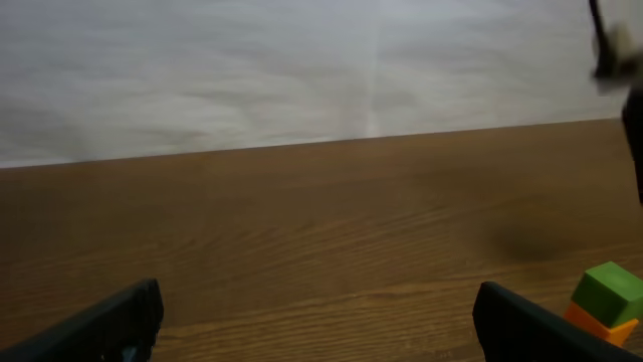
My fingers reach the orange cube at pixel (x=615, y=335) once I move 197 mm to the right, 115 mm down and 91 mm forward.
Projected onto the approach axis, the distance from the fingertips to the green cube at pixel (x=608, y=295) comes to 99 mm.
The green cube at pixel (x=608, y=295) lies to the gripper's right.
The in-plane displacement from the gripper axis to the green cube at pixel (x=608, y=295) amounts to 188 mm to the right and 87 mm down.
